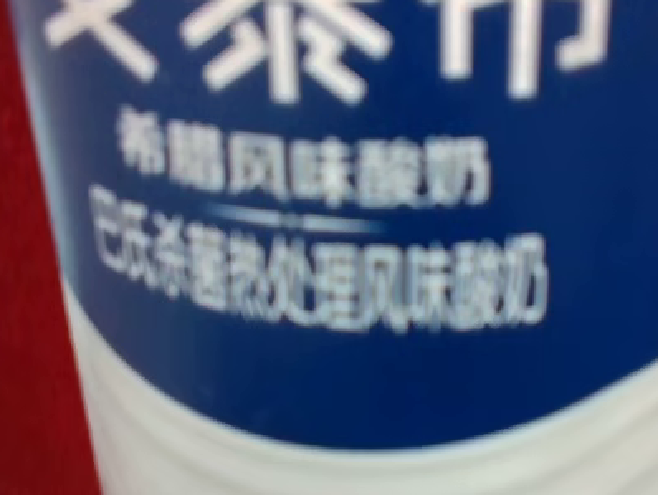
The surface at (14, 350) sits 39.1cm from the camera.
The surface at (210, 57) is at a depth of 5.6cm.
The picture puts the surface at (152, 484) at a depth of 6.9cm.
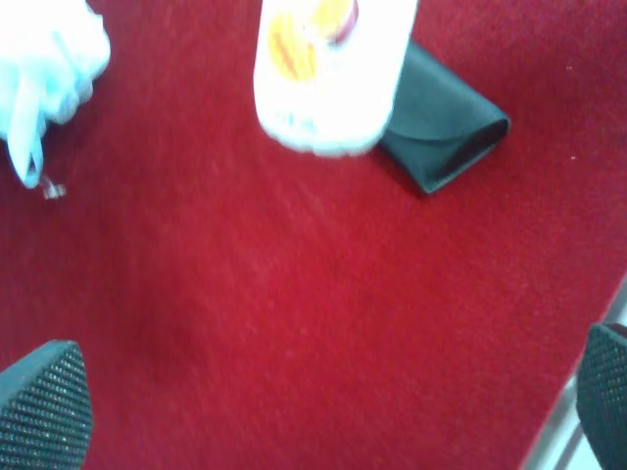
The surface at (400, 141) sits 41.2cm from the camera.
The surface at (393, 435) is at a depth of 37.3cm.
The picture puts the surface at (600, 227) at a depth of 39.7cm.
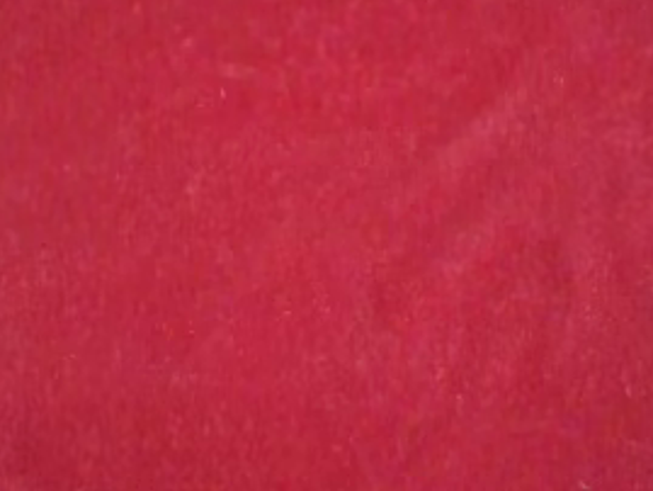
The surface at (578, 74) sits 45.5cm from the camera.
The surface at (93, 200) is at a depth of 42.2cm.
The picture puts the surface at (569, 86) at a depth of 45.2cm.
